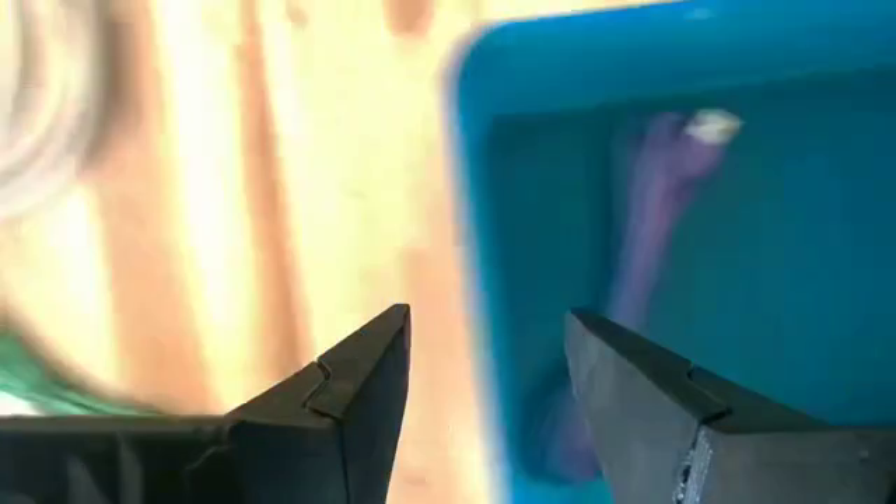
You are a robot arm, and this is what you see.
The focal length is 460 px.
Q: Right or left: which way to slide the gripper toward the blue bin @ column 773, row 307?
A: I'd say right.
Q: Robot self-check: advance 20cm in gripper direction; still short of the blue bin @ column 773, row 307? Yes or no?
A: No.
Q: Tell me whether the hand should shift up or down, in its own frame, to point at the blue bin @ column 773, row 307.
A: Move the gripper down.
